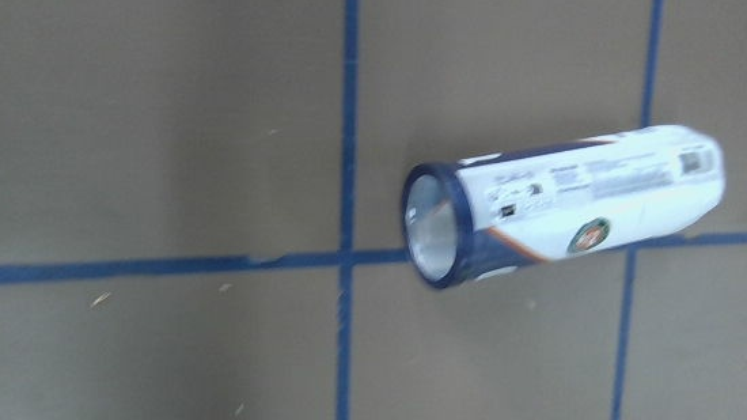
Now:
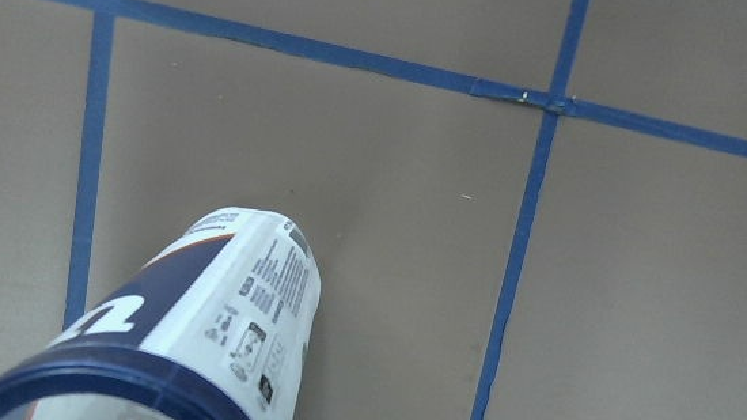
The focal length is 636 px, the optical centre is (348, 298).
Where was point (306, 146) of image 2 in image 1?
out of view
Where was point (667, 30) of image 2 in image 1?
out of view
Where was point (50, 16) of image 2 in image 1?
out of view
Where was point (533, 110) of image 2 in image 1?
out of view
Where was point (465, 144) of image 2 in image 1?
out of view
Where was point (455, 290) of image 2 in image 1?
[610, 77]
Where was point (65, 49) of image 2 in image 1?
out of view
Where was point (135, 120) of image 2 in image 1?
out of view
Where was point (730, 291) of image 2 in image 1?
out of view
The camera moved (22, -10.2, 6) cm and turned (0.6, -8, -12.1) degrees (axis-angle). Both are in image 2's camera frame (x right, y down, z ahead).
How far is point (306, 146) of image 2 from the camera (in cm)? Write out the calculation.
In image 1: out of view, so can't triangulate
Estimated depth: about 33.9 cm
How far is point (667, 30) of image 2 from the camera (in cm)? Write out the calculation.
In image 1: out of view, so can't triangulate
Estimated depth: about 36.1 cm
